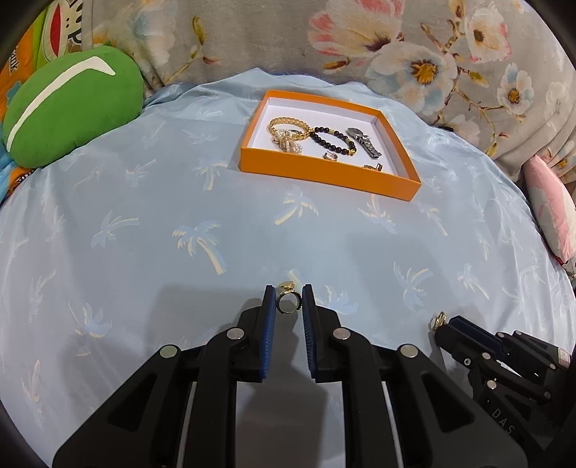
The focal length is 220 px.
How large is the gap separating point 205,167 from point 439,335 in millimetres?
272

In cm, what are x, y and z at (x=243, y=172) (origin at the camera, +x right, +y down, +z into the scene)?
(-4.8, -6.5, 22.7)

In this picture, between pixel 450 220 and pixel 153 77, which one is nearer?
pixel 450 220

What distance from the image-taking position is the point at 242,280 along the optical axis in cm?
14.5

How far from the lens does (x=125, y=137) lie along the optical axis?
24.6cm

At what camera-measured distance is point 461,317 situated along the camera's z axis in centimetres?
12.1

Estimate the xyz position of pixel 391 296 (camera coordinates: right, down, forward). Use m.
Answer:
(0.079, 0.048, 0.152)

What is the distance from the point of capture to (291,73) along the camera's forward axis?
377mm

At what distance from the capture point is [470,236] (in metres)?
0.221

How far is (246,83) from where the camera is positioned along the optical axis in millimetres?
343

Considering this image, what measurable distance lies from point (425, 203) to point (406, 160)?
0.062m

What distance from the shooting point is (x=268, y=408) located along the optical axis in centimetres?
9.1

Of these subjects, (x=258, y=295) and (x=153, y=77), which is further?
(x=153, y=77)

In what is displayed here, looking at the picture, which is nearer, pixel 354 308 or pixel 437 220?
pixel 354 308

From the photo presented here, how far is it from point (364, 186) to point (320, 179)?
5.1cm

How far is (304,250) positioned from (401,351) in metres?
0.114

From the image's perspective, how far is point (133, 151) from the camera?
0.748 feet
